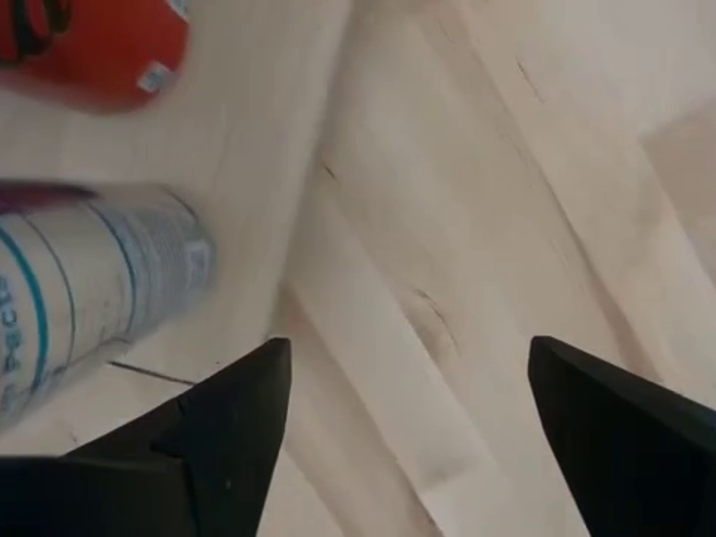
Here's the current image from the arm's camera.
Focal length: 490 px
distance camera point <117, 112>
Use centimetres. Number only.
=> 18.5
Depth check: which is nearer the camera, point <448, 479> or point <46, 111>?
=> point <46, 111>
whats closer to the camera point <643, 221> or point <269, 108>
=> point <269, 108>
How far back from the lens is point <470, 200>? Use centimetres. Number only.
=> 23.0
distance camera point <399, 278>
Use centimetres. Number only.
=> 23.6
need distance point <448, 479> to point <470, 200>
Use centimetres. Number only.
=> 14.5
